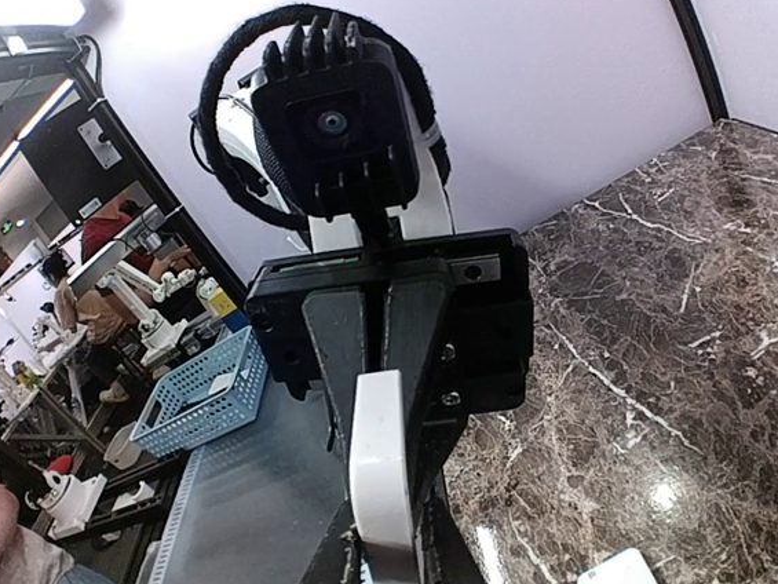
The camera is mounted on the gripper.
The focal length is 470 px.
To aim the arm at the white remote control, jog it 0.171 meters to the right and 0.233 meters down.
The gripper's remaining advance to be level with the white remote control is 0.088 meters.
